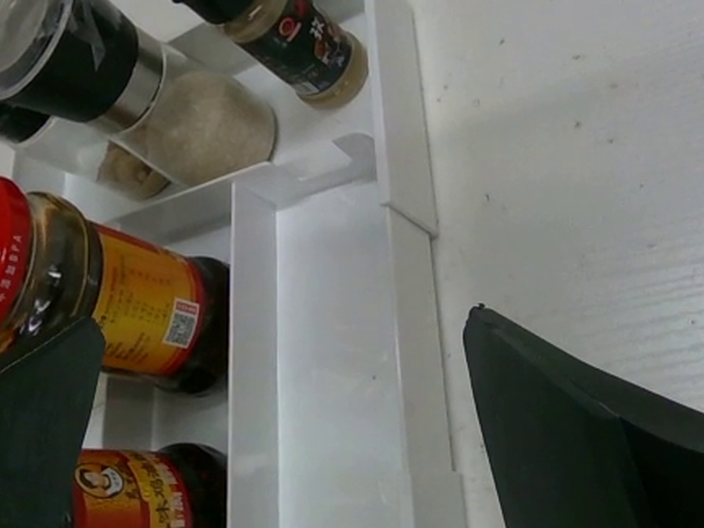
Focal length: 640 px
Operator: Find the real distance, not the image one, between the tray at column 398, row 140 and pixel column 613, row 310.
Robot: 101 mm
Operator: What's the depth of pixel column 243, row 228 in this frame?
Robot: 291 mm
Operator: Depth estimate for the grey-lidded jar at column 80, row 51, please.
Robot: 238 mm
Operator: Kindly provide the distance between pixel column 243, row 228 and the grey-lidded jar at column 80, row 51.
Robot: 102 mm
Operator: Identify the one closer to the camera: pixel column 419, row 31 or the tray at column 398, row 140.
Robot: the tray at column 398, row 140
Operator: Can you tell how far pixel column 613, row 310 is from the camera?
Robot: 229 mm
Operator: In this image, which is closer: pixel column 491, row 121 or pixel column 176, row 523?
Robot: pixel column 176, row 523
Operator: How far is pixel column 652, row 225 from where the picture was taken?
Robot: 230 mm
